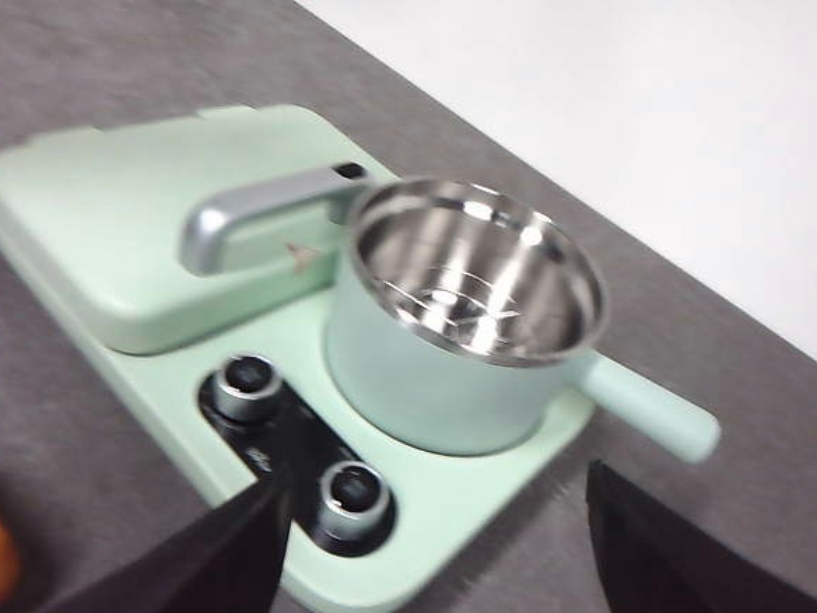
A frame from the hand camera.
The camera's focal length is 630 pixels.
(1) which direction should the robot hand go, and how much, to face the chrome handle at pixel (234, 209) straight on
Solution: Slide 11.3 centimetres left and 1.0 centimetres up.
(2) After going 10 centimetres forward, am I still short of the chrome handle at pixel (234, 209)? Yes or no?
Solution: Yes.
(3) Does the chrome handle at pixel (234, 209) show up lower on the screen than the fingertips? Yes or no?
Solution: No.
